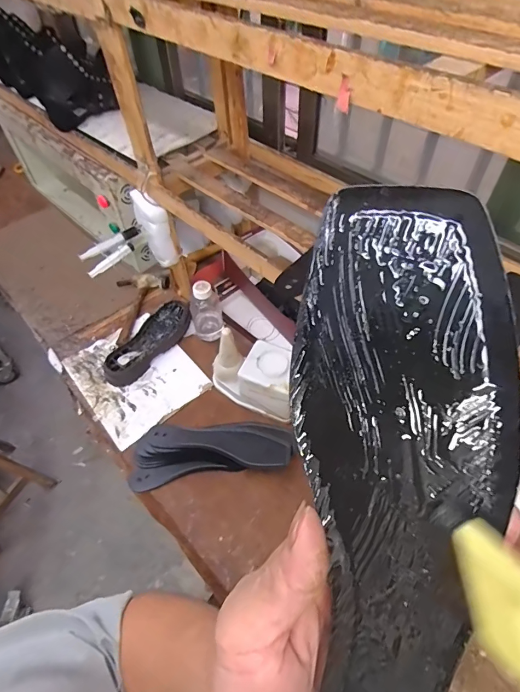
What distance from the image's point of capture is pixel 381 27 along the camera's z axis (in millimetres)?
379

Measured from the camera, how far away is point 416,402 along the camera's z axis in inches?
5.43

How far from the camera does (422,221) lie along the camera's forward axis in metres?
0.136

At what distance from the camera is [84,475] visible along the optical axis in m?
1.526

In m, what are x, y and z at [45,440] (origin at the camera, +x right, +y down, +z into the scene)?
(-0.859, 0.380, 1.570)

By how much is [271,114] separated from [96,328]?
683 mm

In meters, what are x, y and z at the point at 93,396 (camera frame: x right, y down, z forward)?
(-0.372, 0.112, 0.880)

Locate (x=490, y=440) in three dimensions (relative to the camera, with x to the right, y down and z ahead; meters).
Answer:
(0.076, 0.031, 0.130)

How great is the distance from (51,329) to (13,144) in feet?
2.246

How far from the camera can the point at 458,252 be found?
0.433 ft

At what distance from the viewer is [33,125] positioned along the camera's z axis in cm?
109.9

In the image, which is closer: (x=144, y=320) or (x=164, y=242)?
(x=164, y=242)

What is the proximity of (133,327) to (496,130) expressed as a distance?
0.851 m

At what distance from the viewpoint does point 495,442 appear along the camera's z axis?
130mm

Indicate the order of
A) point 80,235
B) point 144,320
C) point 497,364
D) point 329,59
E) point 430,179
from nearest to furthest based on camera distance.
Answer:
point 497,364, point 329,59, point 430,179, point 144,320, point 80,235

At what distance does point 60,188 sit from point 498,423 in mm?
1587

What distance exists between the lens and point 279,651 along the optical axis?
5.87 inches

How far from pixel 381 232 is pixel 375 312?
2.8cm

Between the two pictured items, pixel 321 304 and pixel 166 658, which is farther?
pixel 166 658

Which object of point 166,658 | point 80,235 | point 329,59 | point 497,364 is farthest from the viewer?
point 80,235

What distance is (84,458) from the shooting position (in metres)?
1.544

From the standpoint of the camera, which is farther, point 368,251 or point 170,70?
point 170,70

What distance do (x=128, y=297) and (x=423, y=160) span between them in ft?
2.617
